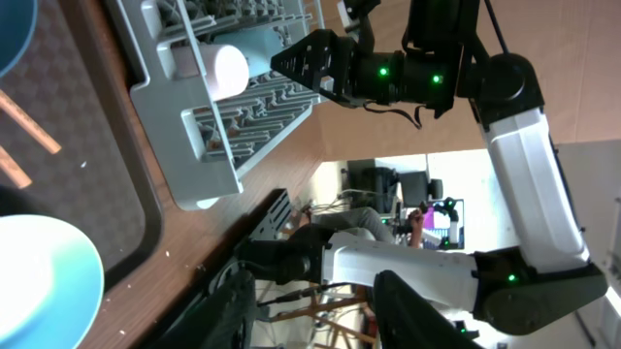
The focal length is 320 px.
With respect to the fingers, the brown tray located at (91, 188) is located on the left.
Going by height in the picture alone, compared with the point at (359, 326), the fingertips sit higher.
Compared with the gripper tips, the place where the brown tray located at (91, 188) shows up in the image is higher.
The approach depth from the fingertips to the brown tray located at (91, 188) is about 7.8 in.
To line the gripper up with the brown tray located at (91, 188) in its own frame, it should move 8.5 in to the left and 2.9 in down.
